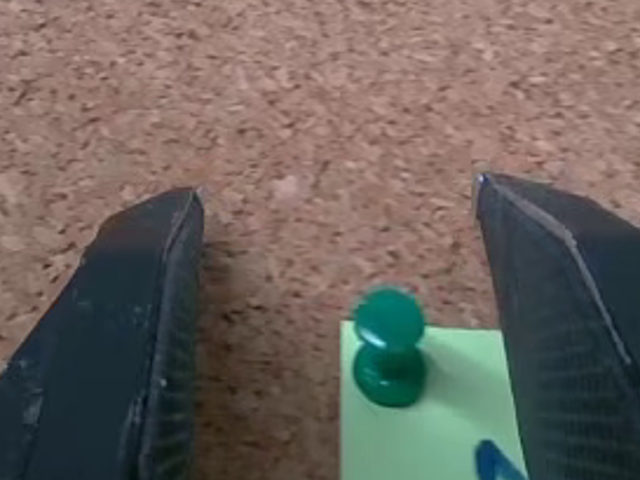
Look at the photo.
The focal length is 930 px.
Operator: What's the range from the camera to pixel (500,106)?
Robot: 118 mm
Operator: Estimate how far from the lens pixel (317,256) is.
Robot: 108 mm
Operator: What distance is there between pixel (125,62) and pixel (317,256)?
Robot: 41 mm
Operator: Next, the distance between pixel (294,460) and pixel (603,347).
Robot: 38 mm
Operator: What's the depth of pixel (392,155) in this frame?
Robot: 115 mm
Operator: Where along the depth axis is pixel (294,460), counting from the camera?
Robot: 96 mm
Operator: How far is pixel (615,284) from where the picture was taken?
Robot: 72 mm
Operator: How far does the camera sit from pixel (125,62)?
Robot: 125 mm
